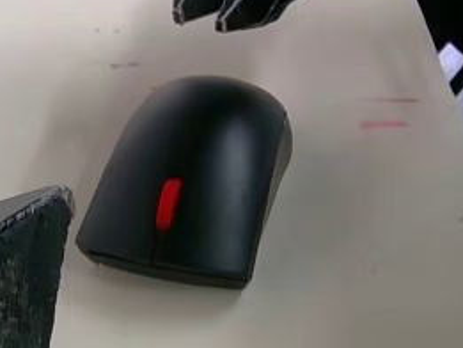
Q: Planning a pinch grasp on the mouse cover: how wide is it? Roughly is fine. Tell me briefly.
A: About 6cm.
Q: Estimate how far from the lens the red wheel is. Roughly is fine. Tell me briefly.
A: About 22cm.
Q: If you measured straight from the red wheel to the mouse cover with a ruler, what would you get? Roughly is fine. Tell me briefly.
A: roughly 3cm
